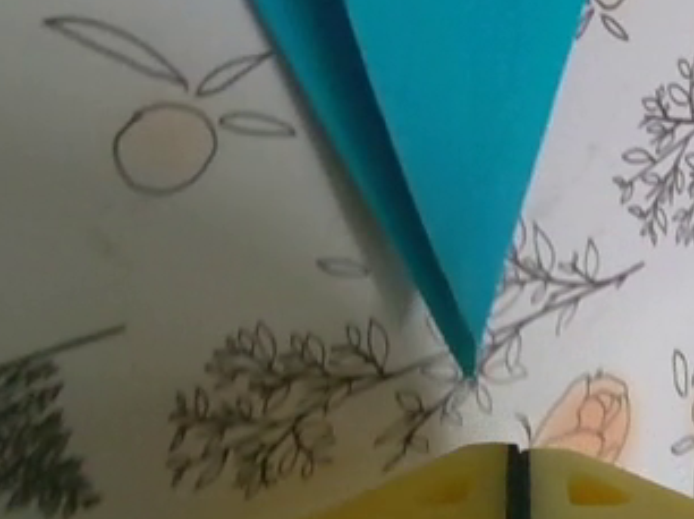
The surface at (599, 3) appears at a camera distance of 9.5cm.
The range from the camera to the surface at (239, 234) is 8.4cm.
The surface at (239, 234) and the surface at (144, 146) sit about 1.2cm from each other.
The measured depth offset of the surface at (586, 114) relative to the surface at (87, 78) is 2.4cm.
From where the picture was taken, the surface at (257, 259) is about 8.6cm away.
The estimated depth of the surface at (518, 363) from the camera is 10.5cm.
